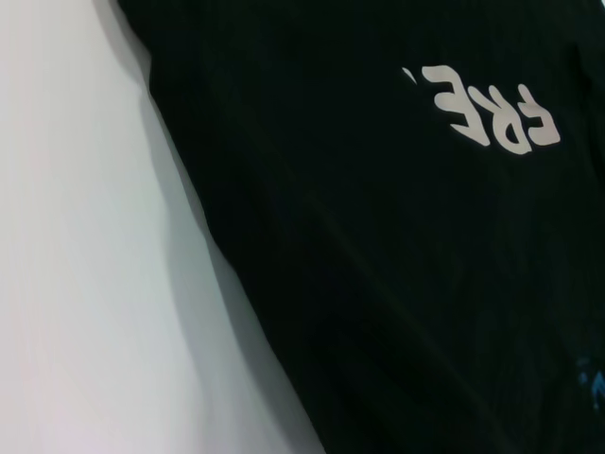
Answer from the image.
1. dist pixel (580, 28) to pixel (303, 61)?
A) 16.4 cm B) 4.8 cm C) 8.8 cm D) 30.5 cm
D)
2. Tell me how far into the scene pixel (532, 352) sits, measured from the camera.
A) 56.2 cm B) 14.1 cm C) 28.2 cm
C)
3. I want the depth gap: how far behind pixel (60, 433) is pixel (463, 107)?
A) 16.5 cm B) 30.0 cm C) 54.5 cm
A)
4. What's the camera depth reading for pixel (60, 401)?
A) 16.8 cm B) 36.9 cm C) 80.9 cm D) 7.7 cm
A)
5. How far away does pixel (580, 28) sit from the point where this was shot?
A) 46.0 cm B) 29.3 cm
A)
